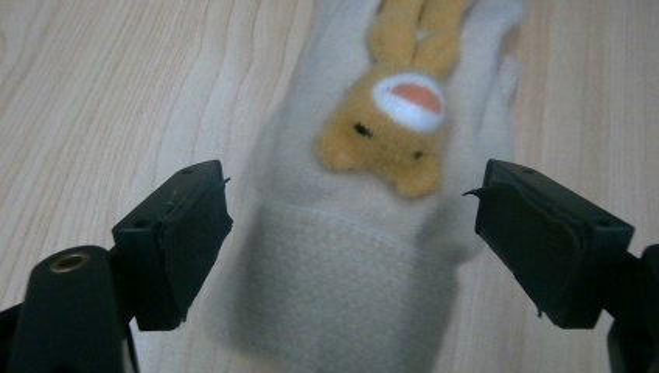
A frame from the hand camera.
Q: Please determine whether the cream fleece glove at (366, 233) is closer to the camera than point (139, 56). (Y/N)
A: Y
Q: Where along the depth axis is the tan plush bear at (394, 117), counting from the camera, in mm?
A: Around 96 millimetres
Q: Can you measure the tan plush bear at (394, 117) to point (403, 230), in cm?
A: Around 3.4 centimetres
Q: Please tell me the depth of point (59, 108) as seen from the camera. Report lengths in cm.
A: Around 15.7 centimetres
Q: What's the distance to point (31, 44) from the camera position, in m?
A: Around 0.168 metres
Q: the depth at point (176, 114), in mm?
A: Around 157 millimetres
